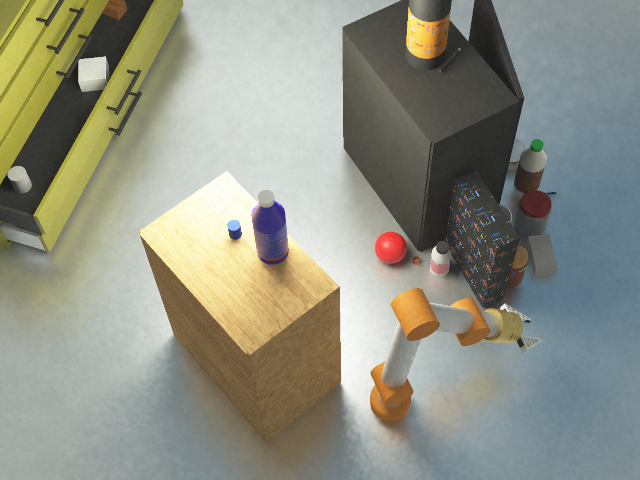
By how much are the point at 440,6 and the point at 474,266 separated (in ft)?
2.092

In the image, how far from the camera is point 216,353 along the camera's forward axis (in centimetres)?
216.7

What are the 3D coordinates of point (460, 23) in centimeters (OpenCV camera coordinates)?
(40.1, -61.8, 295.3)

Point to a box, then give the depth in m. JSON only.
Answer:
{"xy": [480, 238], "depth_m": 2.321}

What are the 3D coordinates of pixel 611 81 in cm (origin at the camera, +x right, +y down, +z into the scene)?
(79.8, -43.4, 283.3)

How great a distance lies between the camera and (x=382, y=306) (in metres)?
2.500

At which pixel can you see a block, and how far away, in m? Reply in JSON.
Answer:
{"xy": [541, 255], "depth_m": 2.524}

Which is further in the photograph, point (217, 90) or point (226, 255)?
point (217, 90)

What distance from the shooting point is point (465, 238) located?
2.417 m

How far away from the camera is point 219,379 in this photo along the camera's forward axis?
2328 mm

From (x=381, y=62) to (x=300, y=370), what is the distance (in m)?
0.702

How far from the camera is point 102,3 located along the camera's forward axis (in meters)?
2.717

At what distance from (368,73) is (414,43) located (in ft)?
0.485

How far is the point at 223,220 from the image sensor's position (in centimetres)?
207.9

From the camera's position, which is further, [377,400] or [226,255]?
[377,400]

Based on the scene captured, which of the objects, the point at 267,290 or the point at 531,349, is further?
the point at 531,349

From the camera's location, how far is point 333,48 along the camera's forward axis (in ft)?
9.570

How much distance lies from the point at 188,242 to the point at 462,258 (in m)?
0.748

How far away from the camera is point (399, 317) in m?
2.001
